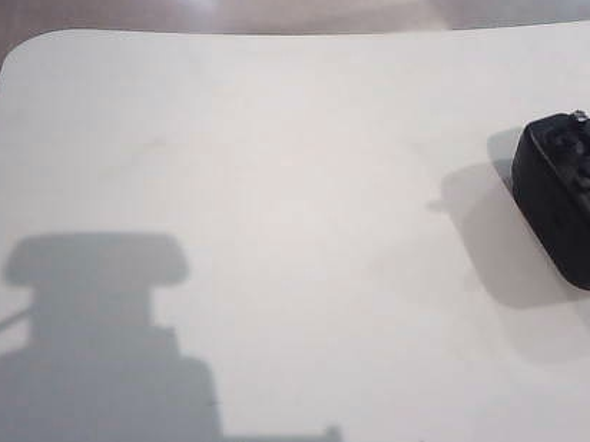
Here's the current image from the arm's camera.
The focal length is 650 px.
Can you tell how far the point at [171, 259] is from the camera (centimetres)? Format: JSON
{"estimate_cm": 35.0}
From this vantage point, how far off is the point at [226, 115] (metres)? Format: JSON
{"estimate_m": 0.441}
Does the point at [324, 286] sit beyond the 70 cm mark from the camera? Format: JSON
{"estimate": false}
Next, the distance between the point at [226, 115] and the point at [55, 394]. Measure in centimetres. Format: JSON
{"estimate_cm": 22.0}
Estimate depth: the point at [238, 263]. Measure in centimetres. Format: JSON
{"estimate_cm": 35.0}
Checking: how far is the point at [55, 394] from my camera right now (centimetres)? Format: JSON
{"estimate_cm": 29.2}
